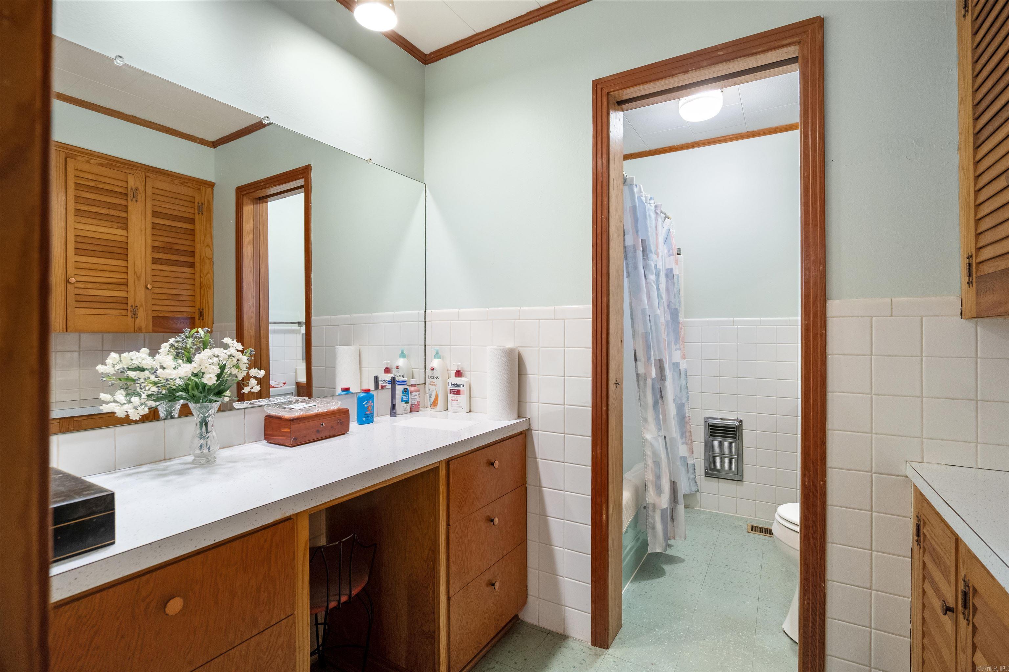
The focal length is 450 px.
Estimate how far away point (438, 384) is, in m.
1.975
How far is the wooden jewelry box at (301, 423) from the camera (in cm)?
148.8
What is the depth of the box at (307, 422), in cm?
148.8
